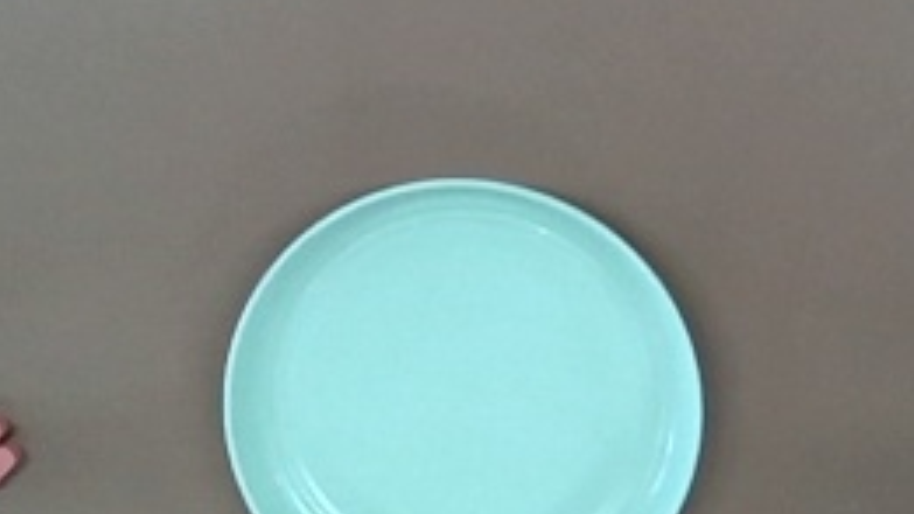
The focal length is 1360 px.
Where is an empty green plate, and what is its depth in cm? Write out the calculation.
Pixel: (467, 407)
Edges: (225, 409), (702, 409)
Size in the image = 702 − 225 = 477 px
Real size ≈ 19.9 cm
Distance from the camera = focal length × real size / size in the image = 1360 × 19.9 / 477 = 56.7 cm
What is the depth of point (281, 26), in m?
0.56
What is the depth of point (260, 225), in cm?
57.8
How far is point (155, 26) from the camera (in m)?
0.57
